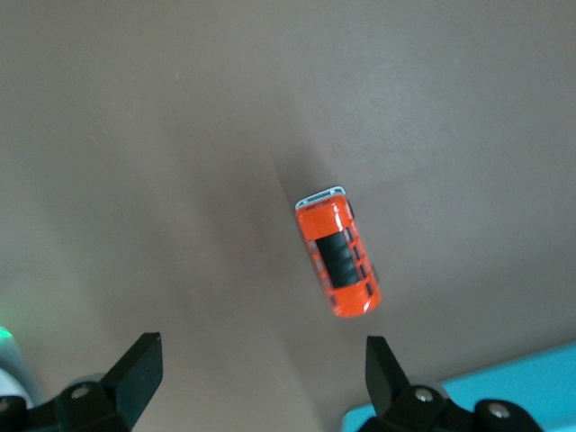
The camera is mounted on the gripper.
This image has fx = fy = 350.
From the look of it, the bus at pixel (338, 261) is 31.1 cm from the camera.
In this image, the depth of the box at pixel (503, 374) is roughly 35.5 cm.
Measured from the camera, the farther of the point at (522, 412) and the point at (527, 376) is the point at (527, 376).
The camera sees the point at (96, 337) at a depth of 41.8 cm.
In this image, the depth of the point at (110, 38) is roughly 35.0 cm.
From the viewpoint of this photo, the point at (335, 52) is 32.8 cm away.
The point at (396, 50) appears at a camera distance of 32.1 cm.
